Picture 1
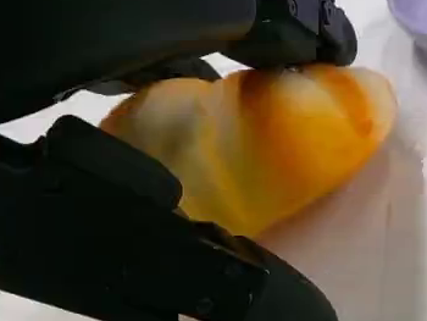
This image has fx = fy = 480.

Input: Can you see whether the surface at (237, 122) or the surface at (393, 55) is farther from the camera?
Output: surface at (393, 55)
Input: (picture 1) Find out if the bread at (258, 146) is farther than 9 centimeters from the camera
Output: Yes
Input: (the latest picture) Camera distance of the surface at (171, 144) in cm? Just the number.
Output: 12.9
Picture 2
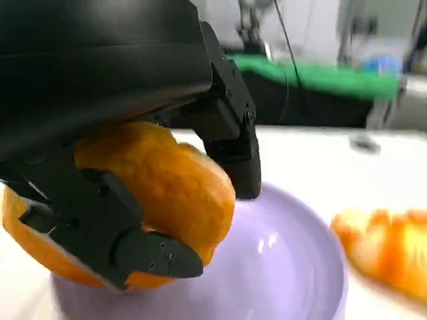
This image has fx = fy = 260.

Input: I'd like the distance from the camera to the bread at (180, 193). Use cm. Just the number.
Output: 10.8
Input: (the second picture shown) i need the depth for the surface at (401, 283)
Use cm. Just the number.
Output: 18.0
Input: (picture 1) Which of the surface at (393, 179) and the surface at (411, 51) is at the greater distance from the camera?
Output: surface at (411, 51)
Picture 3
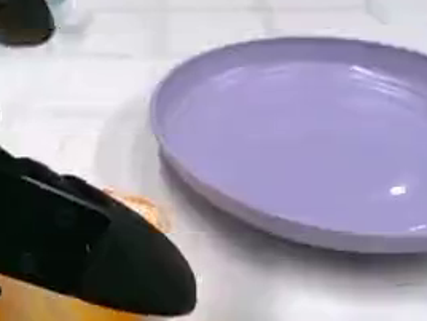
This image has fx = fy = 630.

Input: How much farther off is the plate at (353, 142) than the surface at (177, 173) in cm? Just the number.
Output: 4.9
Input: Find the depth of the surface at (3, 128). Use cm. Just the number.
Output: 36.2
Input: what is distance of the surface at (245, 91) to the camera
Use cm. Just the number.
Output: 39.8
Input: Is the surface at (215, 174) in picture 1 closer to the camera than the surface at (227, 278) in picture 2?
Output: Yes
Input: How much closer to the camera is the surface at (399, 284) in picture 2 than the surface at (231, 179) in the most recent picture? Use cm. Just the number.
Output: 14.6
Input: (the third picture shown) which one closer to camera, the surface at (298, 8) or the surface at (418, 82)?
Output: surface at (418, 82)
